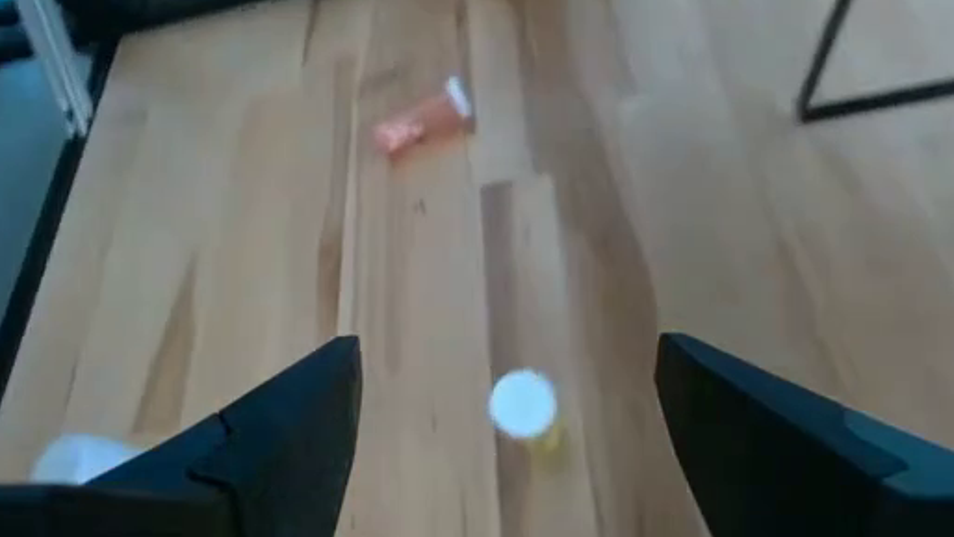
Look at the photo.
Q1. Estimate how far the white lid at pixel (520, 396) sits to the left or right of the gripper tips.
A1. 0.5 in right

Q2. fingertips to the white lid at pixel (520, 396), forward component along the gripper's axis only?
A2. around 4.4 in

